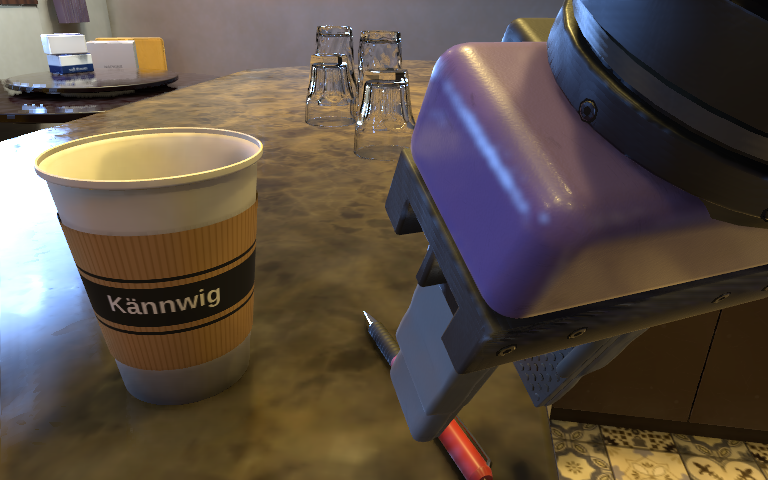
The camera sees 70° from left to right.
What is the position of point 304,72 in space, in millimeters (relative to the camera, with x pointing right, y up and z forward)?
(-205, 432, 1415)

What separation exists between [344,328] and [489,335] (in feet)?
0.719

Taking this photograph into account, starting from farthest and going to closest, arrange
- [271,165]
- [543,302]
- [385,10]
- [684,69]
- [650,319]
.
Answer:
1. [385,10]
2. [271,165]
3. [650,319]
4. [543,302]
5. [684,69]

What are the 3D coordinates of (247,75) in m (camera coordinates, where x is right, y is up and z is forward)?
(-0.334, 0.403, 1.344)

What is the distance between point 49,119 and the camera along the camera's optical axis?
193.2cm

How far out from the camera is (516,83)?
97mm

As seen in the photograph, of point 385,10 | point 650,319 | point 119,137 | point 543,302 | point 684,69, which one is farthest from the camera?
point 385,10

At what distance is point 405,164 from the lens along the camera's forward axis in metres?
0.124

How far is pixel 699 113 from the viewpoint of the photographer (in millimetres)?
78

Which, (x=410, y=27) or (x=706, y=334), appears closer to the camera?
(x=706, y=334)

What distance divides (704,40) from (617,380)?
1614 mm

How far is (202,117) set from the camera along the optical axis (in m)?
0.863

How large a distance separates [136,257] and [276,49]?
3.484 metres

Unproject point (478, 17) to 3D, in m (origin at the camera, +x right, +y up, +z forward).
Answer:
(0.548, 1.290, 3.185)

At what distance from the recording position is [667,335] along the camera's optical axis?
143.4 centimetres

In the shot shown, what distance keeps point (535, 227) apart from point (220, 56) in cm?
376.8

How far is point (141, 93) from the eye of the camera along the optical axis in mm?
2348

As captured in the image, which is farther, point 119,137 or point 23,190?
point 23,190

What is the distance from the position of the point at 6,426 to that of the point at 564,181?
26.3cm

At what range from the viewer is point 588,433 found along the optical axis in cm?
159.9

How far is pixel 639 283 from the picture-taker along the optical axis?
103 millimetres

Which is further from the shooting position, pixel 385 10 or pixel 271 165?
pixel 385 10

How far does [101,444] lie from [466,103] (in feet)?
0.715
